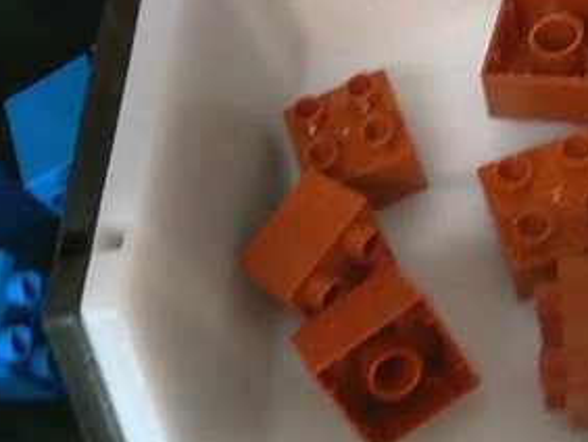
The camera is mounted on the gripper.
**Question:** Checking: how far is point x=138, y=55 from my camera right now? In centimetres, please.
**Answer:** 19.2 centimetres.

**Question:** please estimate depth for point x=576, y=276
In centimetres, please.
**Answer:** 18.0 centimetres.

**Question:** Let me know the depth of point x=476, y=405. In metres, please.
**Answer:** 0.204 metres.

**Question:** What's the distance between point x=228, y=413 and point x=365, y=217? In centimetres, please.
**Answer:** 5.9 centimetres.

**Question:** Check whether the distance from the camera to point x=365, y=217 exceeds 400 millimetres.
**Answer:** No.

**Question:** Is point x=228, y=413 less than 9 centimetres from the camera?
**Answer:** No.

